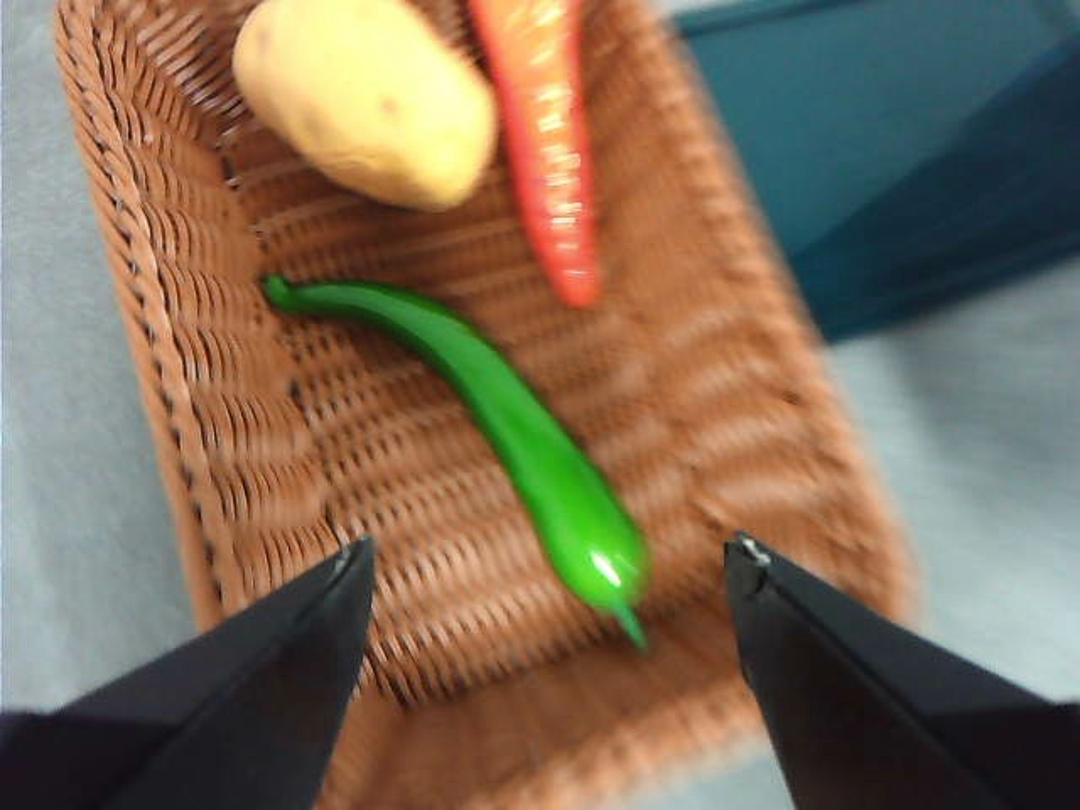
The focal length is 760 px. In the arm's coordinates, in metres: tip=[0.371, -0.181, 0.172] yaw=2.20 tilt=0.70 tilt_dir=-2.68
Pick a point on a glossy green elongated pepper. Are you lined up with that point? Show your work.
Glossy green elongated pepper: pixel (491, 414)
Where the gripper would land if lowered straight down: (499, 616)
Gap right in the picture: about -0.005 m
Gap up in the picture: about 0.064 m
Picture right, in the arm's axes = (cos(yaw), sin(yaw)) = (cos(2.20), sin(2.20)) = (-0.589, 0.808)
Picture up, in the arm's axes = (-sin(yaw), cos(yaw)) = (-0.808, -0.589)
Move = gap right * picture right + gap up * picture up = -0.005 * (-0.589, 0.808) + 0.064 * (-0.808, -0.589) = (-0.049, -0.042) m
Target = tip + move = (0.371, -0.181) + (-0.049, -0.042) = (0.322, -0.223) m
Distance to move = sqrt((-0.049)^2 + (-0.042)^2) = 0.065 m
Lined up (within 0.02 m)? 0.065 >= 0.02, so no
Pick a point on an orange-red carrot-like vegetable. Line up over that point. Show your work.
Orange-red carrot-like vegetable: pixel (549, 142)
Where the gripper would land if lowered straight down: (499, 616)
Gap right in the picture: about 0.013 m
Gap up in the picture: about 0.166 m
Picture right, in the arm's axes = (cos(yaw), sin(yaw)) = (cos(2.20), sin(2.20)) = (-0.589, 0.808)
Picture up, in the arm's axes = (-sin(yaw), cos(yaw)) = (-0.808, -0.589)
Move = gap right * picture right + gap up * picture up = 0.013 * (-0.589, 0.808) + 0.166 * (-0.808, -0.589) = (-0.142, -0.087) m
Target = tip + move = (0.371, -0.181) + (-0.142, -0.087) = (0.229, -0.268) m
Distance to move = sqrt((-0.142)^2 + (-0.087)^2) = 0.167 m
Lined up before the move (within 0.02 m)? 0.167 >= 0.02, so no
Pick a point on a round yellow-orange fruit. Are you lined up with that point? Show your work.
Round yellow-orange fruit: pixel (363, 100)
Where the gripper would land if lowered straight down: (499, 616)
Gap right in the picture: about -0.050 m
Gap up in the picture: about 0.160 m
Picture right, in the arm's axes = (cos(yaw), sin(yaw)) = (cos(2.20), sin(2.20)) = (-0.589, 0.808)
Picture up, in the arm's axes = (-sin(yaw), cos(yaw)) = (-0.808, -0.589)
Move = gap right * picture right + gap up * picture up = -0.050 * (-0.589, 0.808) + 0.160 * (-0.808, -0.589) = (-0.100, -0.135) m
Target = tip + move = (0.371, -0.181) + (-0.100, -0.135) = (0.271, -0.316) m
Distance to move = sqrt((-0.100)^2 + (-0.135)^2) = 0.168 m
Lined up (within 0.02 m)? 0.168 >= 0.02, so no
